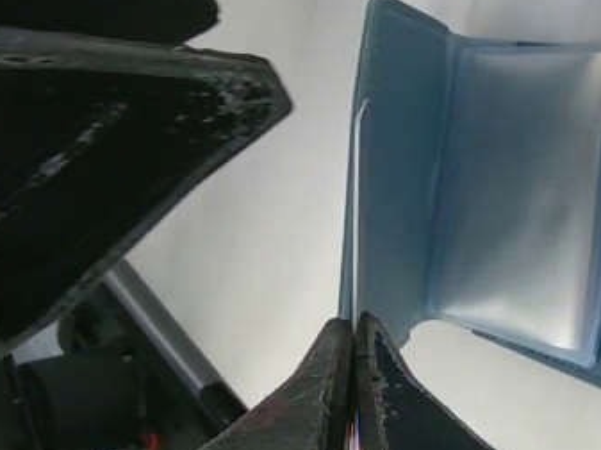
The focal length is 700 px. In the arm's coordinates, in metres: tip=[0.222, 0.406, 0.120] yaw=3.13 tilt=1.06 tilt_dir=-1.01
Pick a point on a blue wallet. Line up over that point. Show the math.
Blue wallet: at (510, 216)
Going straight down, the gripper lands at: (518, 304)
Offset right in the picture ≈ -0.003 m
Offset up in the picture ≈ 0.025 m
Picture right, in the arm's axes = (cos(yaw), sin(yaw)) = (cos(3.13), sin(3.13)) = (-1.000, 0.012)
Picture up, in the arm's axes = (-sin(yaw), cos(yaw)) = (-0.012, -1.000)
Move = offset right × picture right + offset up × picture up = -0.003 × (-1.000, 0.012) + 0.025 × (-0.012, -1.000) = (0.003, -0.025) m
New position = tip + move = (0.222, 0.406) + (0.003, -0.025) = (0.225, 0.381) m
Length of the move = √(0.003² + (-0.025)²) = 0.025 m
Lined up before moving (within 0.02 m)? 0.025 ≥ 0.02, so no
